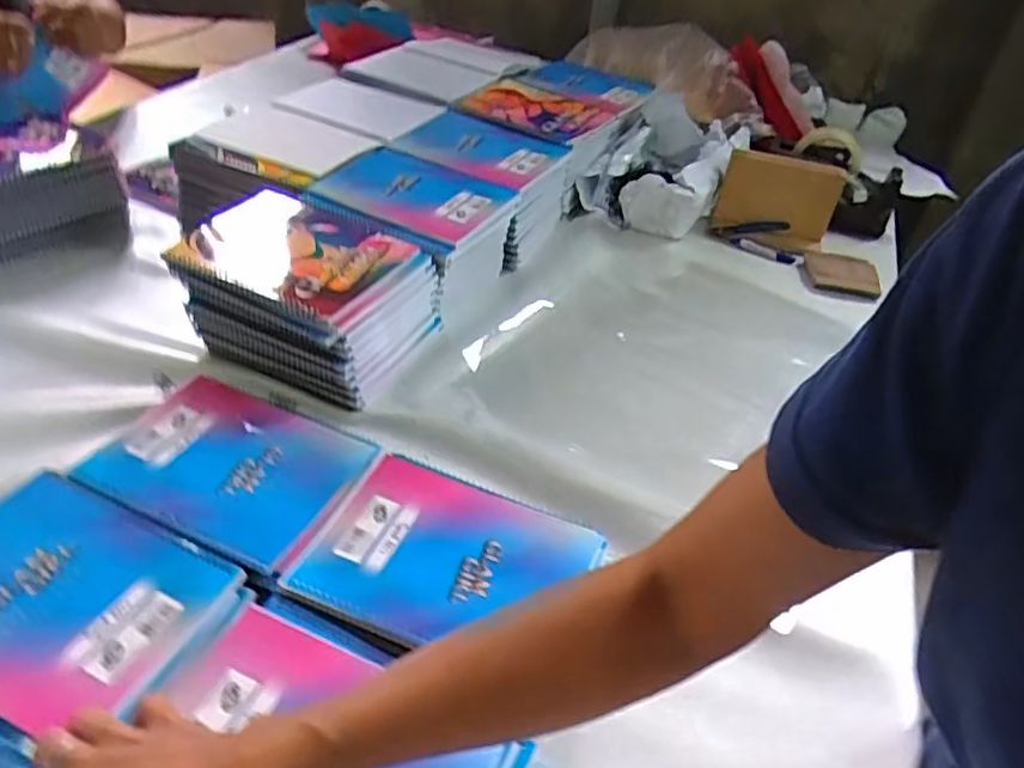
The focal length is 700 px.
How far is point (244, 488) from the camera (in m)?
0.578
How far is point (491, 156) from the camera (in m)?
0.911
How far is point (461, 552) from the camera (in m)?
0.524
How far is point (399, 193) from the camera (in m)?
0.795
